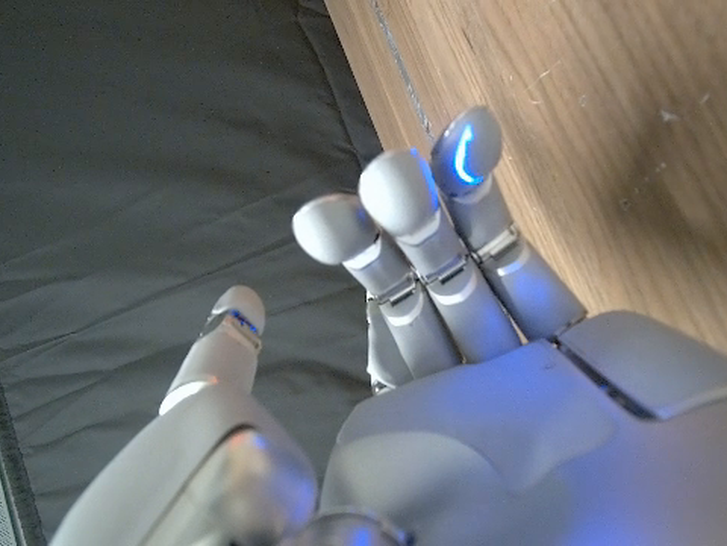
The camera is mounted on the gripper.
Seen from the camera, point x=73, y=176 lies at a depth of 70.8 centimeters.
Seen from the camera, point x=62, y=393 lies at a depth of 67.4 centimeters.
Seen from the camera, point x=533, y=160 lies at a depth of 18.9 centimeters.
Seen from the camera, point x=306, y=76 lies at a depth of 68.0 centimeters.
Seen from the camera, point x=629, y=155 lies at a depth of 12.5 centimeters.
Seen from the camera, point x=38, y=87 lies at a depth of 73.2 centimeters.
